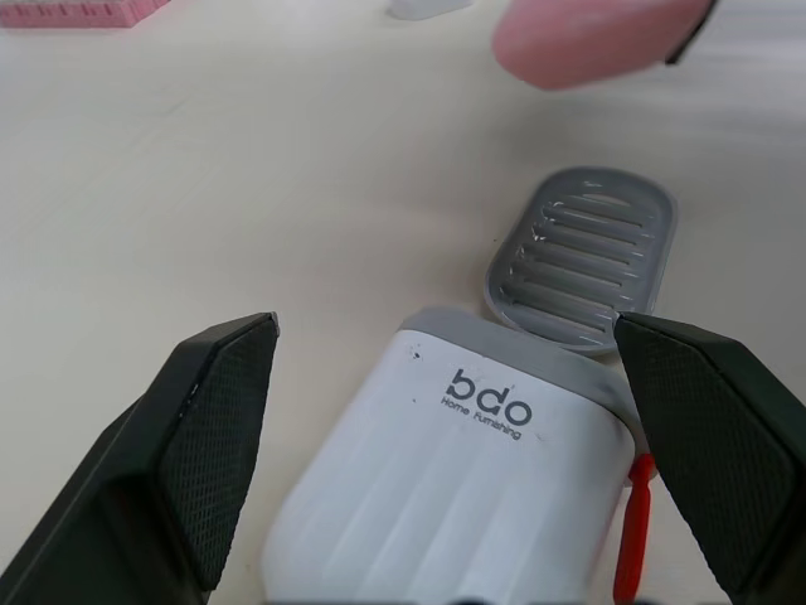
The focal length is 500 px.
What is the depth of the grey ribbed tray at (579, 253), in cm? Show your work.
True size ≈ 5.6 cm
Edge pixels: (514, 228), (659, 285)
Size in the image = √((659 - 514)² + (285 - 228)²) = 156 px
Distance = focal length · true size / size in the image = 500 · 5.6 / 156 = 17.9 cm
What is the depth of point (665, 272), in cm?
17.4
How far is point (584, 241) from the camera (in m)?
0.189
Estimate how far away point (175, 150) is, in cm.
27.1
